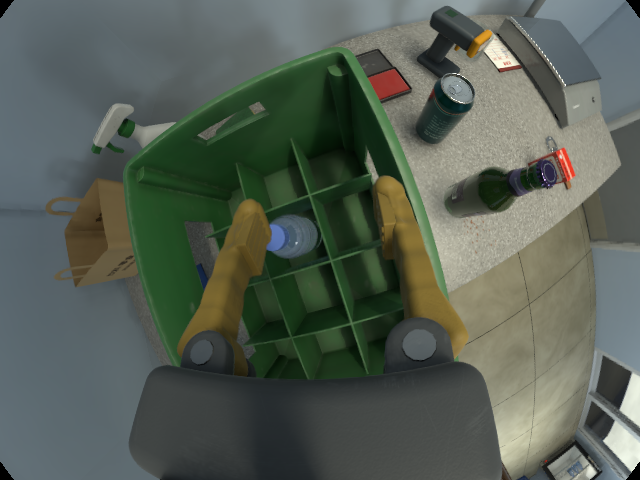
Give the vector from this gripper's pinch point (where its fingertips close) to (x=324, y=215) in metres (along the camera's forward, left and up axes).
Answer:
(0.269, -0.009, 0.025)

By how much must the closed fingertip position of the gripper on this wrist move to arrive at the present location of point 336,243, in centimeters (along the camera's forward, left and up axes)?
(29.9, -3.1, -2.4)

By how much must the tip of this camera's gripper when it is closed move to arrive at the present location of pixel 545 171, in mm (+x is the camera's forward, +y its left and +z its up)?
(14, -224, 50)

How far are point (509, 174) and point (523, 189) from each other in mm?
28

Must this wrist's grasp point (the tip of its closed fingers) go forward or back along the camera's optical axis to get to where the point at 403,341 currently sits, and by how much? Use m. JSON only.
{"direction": "back", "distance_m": 0.081}

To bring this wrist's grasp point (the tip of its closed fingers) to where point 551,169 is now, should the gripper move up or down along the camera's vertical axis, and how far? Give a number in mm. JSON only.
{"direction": "up", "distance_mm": 54}

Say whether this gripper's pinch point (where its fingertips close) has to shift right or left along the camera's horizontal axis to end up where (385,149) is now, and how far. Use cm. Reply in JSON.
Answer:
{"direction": "right", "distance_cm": 5.5}

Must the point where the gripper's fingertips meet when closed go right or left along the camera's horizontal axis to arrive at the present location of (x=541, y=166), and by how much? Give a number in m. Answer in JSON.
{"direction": "right", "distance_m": 0.219}

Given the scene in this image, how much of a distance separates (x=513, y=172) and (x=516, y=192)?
0.93 inches

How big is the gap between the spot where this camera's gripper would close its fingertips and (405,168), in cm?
8.1

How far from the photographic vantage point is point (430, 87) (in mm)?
399

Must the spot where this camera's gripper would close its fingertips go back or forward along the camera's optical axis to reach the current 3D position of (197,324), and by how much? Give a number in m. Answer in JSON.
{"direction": "back", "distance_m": 0.061}

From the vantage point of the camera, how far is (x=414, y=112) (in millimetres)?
409

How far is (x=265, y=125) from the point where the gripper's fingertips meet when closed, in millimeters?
196

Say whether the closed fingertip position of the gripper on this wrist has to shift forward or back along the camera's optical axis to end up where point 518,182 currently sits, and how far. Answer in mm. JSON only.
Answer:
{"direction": "forward", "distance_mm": 57}

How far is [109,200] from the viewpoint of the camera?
325 mm

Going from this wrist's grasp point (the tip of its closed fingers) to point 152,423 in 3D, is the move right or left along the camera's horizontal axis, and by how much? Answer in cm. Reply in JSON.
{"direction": "left", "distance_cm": 3.9}

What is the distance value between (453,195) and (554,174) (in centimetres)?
20.9

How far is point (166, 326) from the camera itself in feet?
0.722

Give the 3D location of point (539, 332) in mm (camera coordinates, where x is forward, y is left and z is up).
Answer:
(1124, -1670, -704)
